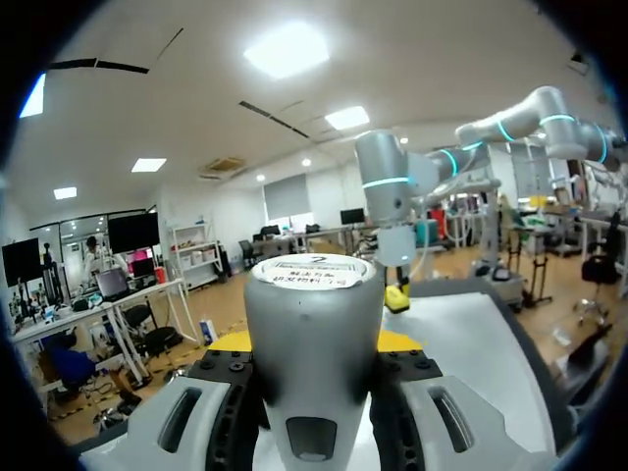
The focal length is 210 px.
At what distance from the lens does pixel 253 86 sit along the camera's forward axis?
1715mm

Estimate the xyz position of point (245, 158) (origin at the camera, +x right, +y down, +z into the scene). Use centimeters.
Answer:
(-149.3, -171.9, 380.6)

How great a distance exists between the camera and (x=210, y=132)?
243.4cm

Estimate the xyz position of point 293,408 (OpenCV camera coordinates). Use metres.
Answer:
(-0.010, 0.066, 0.063)

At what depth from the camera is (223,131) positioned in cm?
253.3

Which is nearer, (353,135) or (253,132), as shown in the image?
(253,132)

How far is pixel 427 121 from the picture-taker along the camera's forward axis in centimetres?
297.0

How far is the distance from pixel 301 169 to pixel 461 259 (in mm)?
4299

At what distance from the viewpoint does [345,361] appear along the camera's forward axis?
0.06 meters

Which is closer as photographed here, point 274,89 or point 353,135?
point 274,89

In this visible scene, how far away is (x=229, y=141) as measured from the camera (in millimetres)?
2907

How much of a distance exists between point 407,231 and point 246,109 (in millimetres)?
2650

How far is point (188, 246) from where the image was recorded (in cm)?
402.7

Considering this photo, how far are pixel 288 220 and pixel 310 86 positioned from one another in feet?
13.38

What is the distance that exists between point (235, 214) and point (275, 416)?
5852 mm

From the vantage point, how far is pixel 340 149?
4221mm

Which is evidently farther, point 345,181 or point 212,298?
point 345,181

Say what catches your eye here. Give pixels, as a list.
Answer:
- probe (312, 295)
